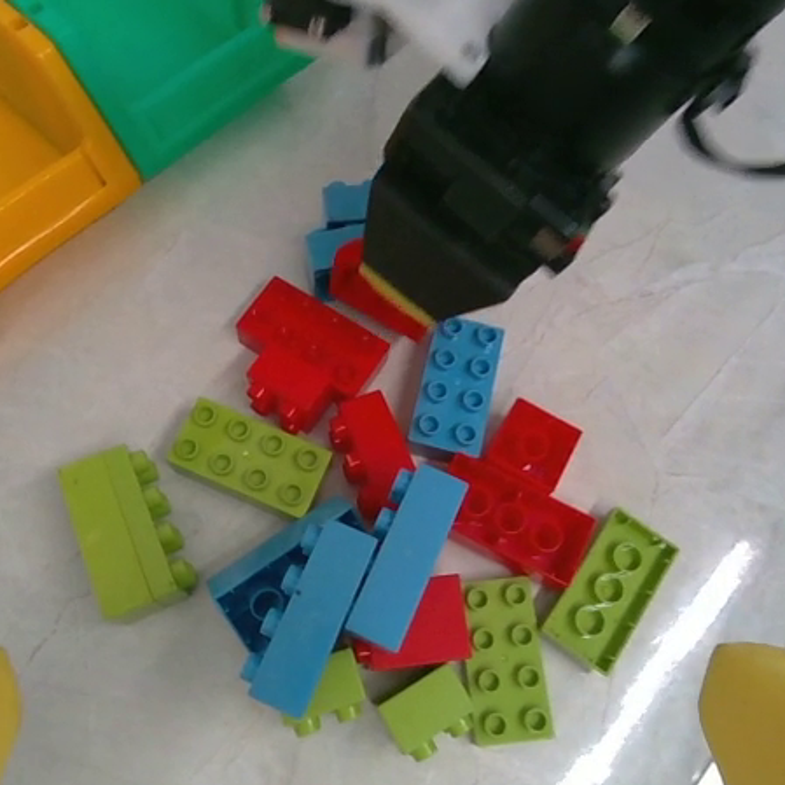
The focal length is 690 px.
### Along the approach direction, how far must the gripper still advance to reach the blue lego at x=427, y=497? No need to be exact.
137 millimeters

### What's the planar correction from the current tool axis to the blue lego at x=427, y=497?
right 25 millimeters, down 57 millimeters

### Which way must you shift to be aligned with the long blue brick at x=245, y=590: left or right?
left

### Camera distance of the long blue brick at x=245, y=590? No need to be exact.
263 millimeters

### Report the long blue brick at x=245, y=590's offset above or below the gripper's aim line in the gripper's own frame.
down 101 millimeters

